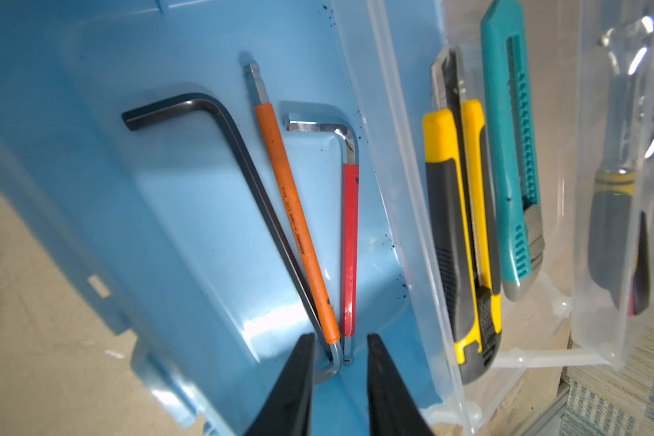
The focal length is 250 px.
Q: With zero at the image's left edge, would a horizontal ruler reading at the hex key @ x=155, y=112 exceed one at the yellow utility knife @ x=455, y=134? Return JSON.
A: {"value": "no"}
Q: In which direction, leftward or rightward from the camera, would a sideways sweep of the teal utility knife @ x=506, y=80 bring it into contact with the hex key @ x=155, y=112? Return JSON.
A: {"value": "leftward"}
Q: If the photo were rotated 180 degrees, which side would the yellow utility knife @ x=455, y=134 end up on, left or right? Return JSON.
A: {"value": "left"}
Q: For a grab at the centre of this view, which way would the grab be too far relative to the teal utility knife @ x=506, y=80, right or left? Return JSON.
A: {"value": "left"}
